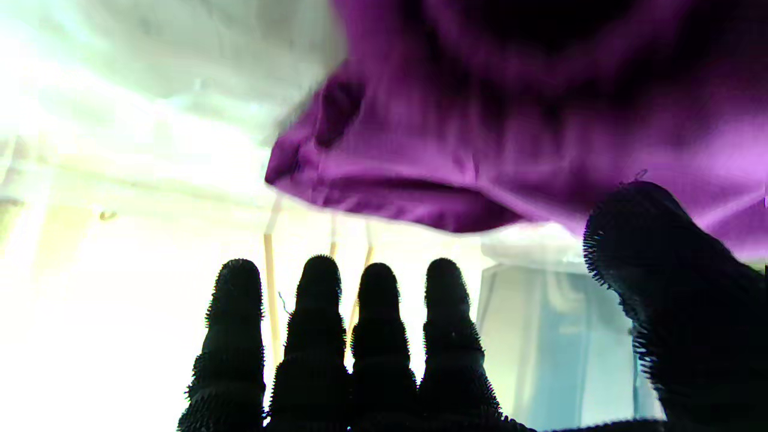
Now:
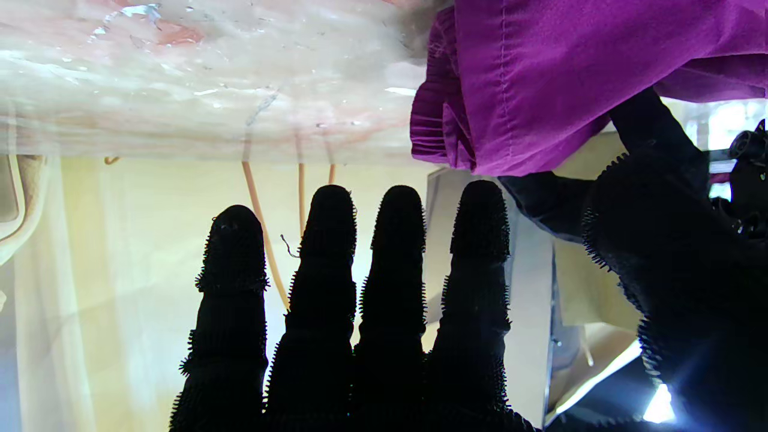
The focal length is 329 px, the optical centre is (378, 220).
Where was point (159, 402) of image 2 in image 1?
out of view
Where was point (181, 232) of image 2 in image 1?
[168, 312]
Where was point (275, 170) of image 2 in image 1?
[301, 247]
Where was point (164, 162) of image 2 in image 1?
[171, 223]
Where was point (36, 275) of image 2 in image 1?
out of view
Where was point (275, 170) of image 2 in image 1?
[300, 246]
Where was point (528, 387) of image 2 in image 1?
out of view
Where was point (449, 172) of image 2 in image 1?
[508, 269]
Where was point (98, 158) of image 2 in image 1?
[93, 210]
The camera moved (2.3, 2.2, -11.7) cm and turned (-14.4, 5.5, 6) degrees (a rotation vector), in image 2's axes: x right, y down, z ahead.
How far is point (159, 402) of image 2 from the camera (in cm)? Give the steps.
Same point in image 1: out of view, so can't triangulate
Depth ≈ 44.8 cm
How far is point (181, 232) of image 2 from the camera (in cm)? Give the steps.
Same point in image 1: (168, 312)
Lens distortion: small
Without the rotation = (168, 312) rotated by (14.4, -5.5, -6) degrees = (139, 253)
Shift in x = 139 − 181 = -42 px
Pixels from centre = 139 − 378 = -239 px
Depth = (focal length × move right − pixels from centre × move ahead) / shift = (329 × 2.3 − (-239) × (-11.7)) / (-42) = (756.7 − 2796.3) / (-42) = -2039.6 / (-42) = 48.6 cm
